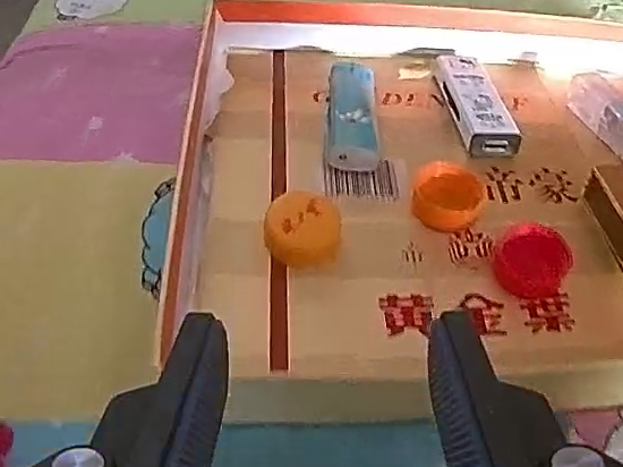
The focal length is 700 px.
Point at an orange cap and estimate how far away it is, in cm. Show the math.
Pixel: (298, 221)
Endpoints: (263, 229), (340, 229)
Size in the image = 340 - 263 = 77 px
Real size ≈ 2.9 cm
Depth = focal length × real size / size in the image = 700 × 2.9 / 77 = 26.4 cm
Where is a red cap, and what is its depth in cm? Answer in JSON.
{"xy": [531, 257], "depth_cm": 26.3}
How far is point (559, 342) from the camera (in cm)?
24.6
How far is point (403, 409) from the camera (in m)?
0.21
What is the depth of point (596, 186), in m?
0.29
